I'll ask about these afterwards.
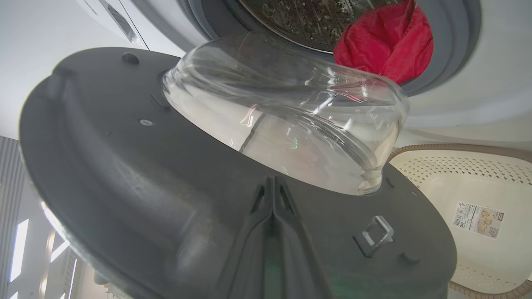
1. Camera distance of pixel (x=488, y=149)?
About 33.0 centimetres.
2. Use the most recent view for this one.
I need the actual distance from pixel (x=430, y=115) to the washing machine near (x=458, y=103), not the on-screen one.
About 5.4 centimetres.
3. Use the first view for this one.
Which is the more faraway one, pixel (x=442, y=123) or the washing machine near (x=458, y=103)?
Pixel (x=442, y=123).
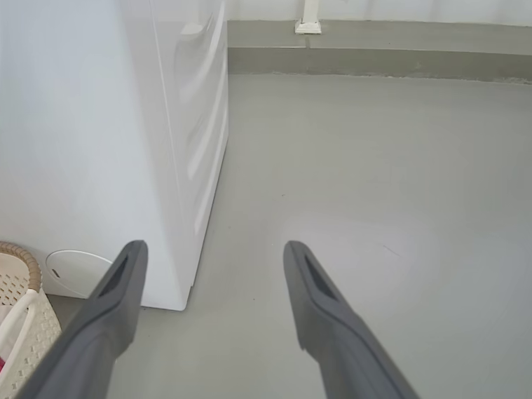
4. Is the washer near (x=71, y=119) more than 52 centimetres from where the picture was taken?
No.
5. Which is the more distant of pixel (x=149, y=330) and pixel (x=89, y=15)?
Pixel (x=149, y=330).
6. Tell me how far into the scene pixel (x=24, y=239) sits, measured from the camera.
About 33.2 centimetres.
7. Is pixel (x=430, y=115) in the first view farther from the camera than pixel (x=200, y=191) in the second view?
No.
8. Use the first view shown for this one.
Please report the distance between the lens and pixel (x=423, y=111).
About 33.0 centimetres.
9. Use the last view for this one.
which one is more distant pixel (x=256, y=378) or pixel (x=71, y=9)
Pixel (x=256, y=378).
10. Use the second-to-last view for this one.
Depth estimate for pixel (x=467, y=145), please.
About 35.0 centimetres.
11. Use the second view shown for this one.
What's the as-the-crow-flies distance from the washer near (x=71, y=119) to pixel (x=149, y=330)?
About 29.4 centimetres.
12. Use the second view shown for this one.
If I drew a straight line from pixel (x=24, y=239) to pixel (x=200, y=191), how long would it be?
About 22.1 centimetres.
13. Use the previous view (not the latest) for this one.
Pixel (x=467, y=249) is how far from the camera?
About 37.5 centimetres.
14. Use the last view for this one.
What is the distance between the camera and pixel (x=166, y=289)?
About 38.4 centimetres.
